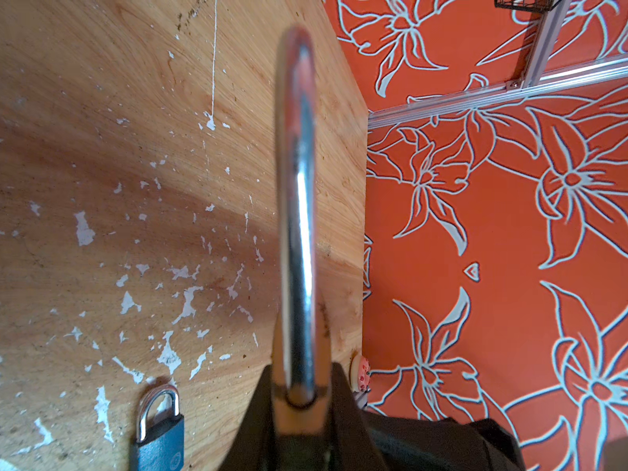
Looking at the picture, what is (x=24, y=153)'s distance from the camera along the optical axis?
132mm

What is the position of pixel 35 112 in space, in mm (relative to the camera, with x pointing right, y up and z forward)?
(-154, 64, 136)

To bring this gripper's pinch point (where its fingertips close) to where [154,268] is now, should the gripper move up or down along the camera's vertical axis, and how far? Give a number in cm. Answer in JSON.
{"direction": "up", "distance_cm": 2.4}

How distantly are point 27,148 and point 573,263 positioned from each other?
2.795 feet

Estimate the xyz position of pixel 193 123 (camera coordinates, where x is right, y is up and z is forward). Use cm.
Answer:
(-10.9, 9.5, 23.0)

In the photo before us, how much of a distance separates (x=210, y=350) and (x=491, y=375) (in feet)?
2.135

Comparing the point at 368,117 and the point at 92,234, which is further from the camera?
the point at 368,117

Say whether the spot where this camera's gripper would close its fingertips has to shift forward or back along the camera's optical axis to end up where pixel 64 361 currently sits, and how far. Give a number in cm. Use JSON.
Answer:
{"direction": "forward", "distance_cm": 5.3}

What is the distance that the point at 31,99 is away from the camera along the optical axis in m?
0.134

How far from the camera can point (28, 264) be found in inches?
5.28

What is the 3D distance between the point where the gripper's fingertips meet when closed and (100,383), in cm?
15.4

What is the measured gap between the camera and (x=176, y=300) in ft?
0.699

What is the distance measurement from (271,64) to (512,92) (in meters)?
0.672

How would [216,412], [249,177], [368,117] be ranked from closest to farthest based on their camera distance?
1. [216,412]
2. [249,177]
3. [368,117]

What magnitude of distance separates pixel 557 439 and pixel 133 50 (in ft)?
2.884

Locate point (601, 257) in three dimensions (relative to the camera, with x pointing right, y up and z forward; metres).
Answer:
(0.593, -0.042, 0.581)

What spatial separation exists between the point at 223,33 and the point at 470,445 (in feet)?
1.156

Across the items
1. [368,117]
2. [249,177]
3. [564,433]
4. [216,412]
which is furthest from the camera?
[368,117]

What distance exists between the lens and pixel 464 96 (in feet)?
2.415

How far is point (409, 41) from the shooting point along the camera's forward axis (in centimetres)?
59.5

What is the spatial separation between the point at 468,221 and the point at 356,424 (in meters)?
0.744

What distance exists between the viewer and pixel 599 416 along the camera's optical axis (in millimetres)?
543

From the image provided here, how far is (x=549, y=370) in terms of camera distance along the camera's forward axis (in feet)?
1.918

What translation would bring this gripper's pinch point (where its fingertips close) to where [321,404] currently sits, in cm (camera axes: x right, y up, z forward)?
(0.8, 1.0, -3.1)

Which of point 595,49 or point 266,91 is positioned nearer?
point 266,91

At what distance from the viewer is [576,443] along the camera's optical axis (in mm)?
550
